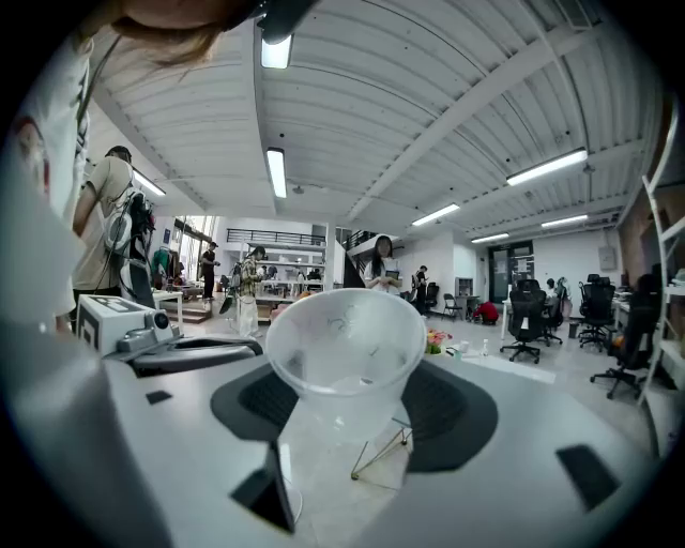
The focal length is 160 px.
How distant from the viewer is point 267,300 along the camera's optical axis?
3.361 m

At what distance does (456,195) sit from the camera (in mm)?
2872

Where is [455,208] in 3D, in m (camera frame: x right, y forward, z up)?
(2.010, 2.627, 1.240)

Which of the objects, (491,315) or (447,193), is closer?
(447,193)

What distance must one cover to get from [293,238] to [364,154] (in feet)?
16.153

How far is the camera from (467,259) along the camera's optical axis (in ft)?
16.407

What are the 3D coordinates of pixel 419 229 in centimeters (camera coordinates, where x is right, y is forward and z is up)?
(236.6, 516.0, 149.3)

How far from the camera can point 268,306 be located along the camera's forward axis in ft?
10.807

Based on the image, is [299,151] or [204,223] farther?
[204,223]

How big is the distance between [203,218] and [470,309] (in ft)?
39.970

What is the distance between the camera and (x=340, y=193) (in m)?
3.301

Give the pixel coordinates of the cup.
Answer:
(346, 348)

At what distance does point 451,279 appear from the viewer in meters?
4.779

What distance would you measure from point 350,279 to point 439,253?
3649 mm

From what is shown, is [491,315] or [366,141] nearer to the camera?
[366,141]

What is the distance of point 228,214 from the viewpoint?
3696 millimetres

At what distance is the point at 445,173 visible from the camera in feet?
7.526

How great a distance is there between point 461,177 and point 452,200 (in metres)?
0.874
